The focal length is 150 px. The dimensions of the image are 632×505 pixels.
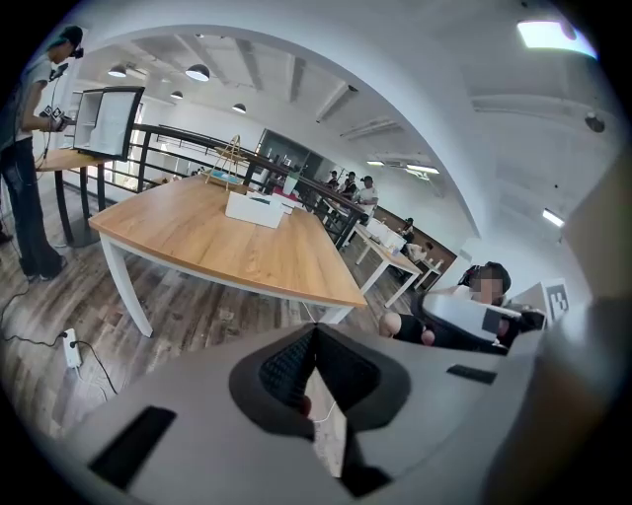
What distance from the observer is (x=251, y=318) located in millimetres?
1029

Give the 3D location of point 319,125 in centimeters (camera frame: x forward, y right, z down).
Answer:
(465.2, 12.2, -476.3)

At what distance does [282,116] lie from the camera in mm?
4308

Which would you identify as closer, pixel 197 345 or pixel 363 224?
pixel 197 345

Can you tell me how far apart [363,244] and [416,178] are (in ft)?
11.077

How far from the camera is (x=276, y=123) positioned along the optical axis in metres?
4.449

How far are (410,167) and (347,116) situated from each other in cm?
265.7

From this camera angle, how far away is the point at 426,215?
4.131 meters

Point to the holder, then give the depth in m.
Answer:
[255,207], 0.597 m

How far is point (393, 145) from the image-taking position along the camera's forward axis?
394.9 centimetres

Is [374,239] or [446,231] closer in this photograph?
[374,239]

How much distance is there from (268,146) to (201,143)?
5270 mm

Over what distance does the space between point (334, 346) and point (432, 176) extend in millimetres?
5244

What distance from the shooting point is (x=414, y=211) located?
4.477m

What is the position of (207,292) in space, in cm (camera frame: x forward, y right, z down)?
(98.7, -84.1, 32.1)

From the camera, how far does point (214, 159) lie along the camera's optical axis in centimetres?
406.7

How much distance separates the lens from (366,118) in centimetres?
343.0

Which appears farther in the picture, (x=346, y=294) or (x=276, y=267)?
(x=346, y=294)
